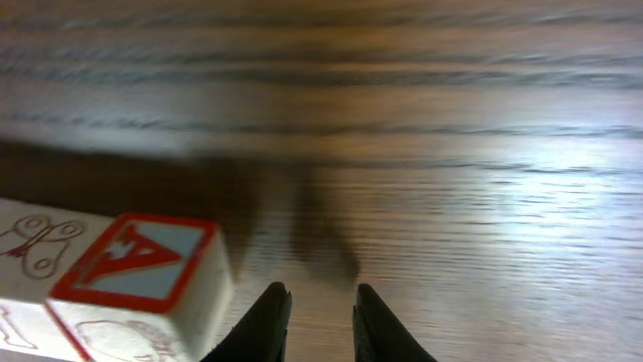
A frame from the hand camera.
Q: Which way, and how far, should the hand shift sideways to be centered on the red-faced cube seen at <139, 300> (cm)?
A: left 4.0 cm
